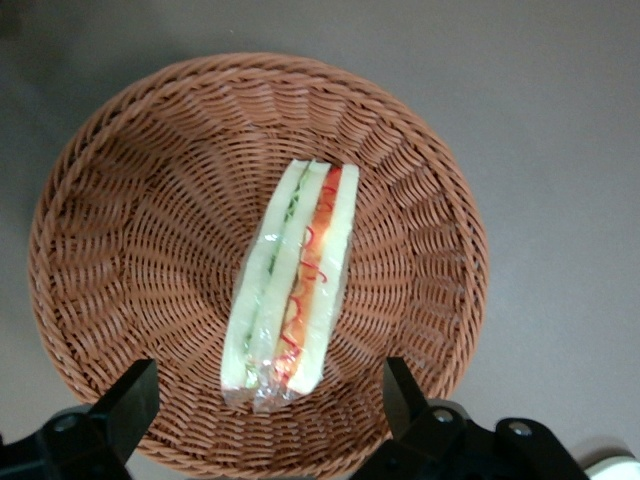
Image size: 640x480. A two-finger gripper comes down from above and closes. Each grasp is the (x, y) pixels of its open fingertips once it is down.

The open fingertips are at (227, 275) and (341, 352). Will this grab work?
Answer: Yes

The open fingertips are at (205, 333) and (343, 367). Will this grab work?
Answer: Yes

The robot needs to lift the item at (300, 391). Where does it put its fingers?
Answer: [[213, 304], [354, 323]]

